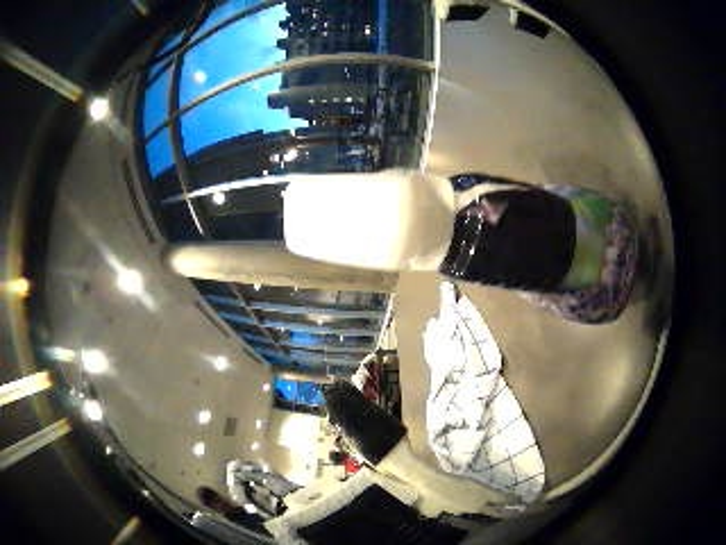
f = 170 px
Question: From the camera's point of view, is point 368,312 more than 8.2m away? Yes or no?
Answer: no

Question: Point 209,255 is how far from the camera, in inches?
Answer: approx. 70.2in

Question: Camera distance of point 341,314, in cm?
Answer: approx. 363.0cm

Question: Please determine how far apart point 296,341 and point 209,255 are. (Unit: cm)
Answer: approx. 392.7cm

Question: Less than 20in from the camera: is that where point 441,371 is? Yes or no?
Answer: yes

